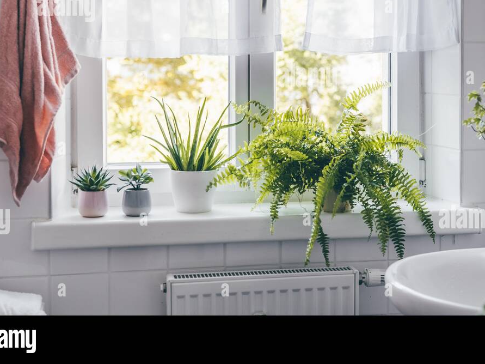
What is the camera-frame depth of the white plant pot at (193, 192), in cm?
199.9
